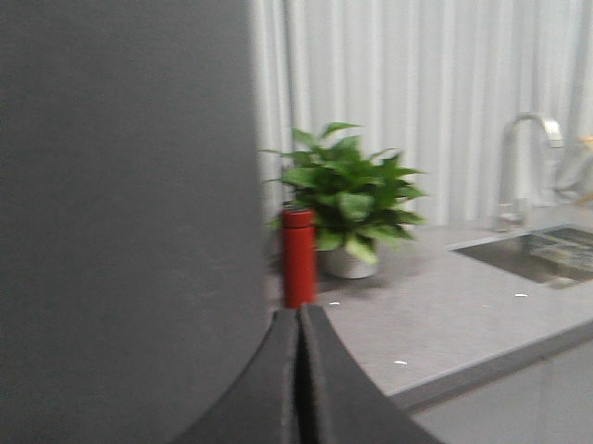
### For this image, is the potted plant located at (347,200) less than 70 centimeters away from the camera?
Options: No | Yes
No

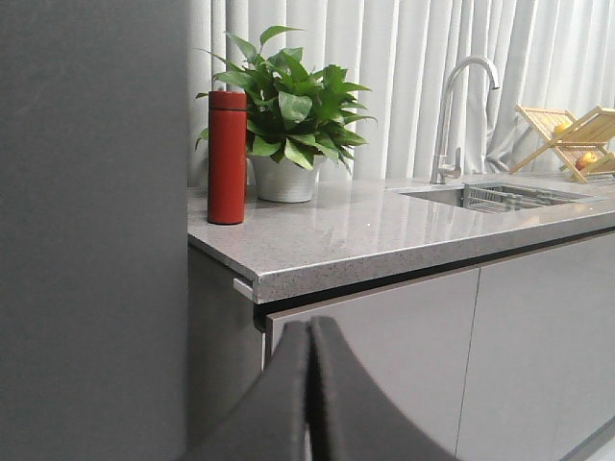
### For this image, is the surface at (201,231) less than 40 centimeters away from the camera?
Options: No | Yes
No

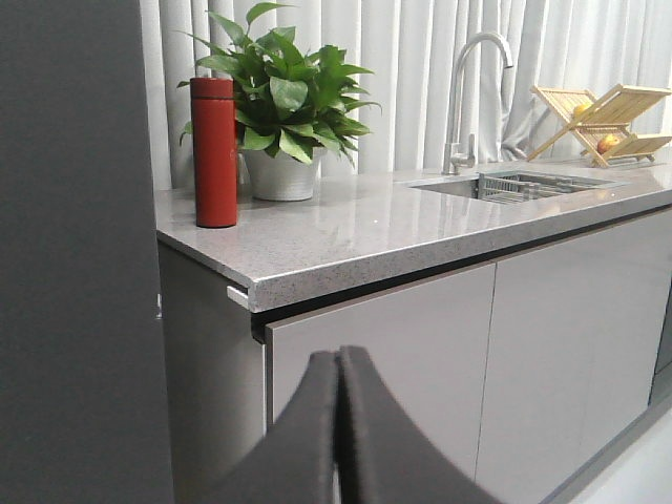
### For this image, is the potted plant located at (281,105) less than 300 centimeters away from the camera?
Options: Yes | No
Yes

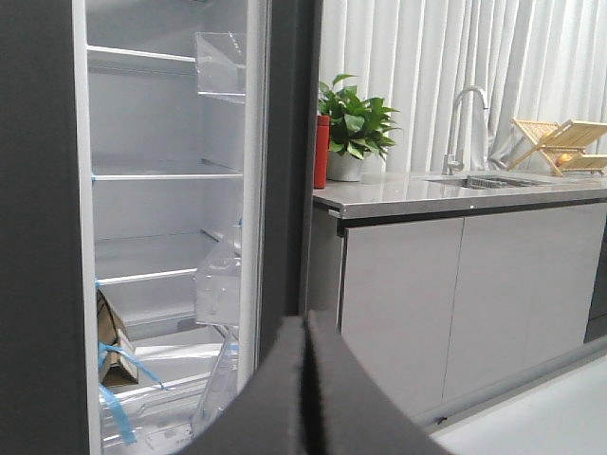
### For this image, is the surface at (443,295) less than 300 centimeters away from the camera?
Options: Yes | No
Yes

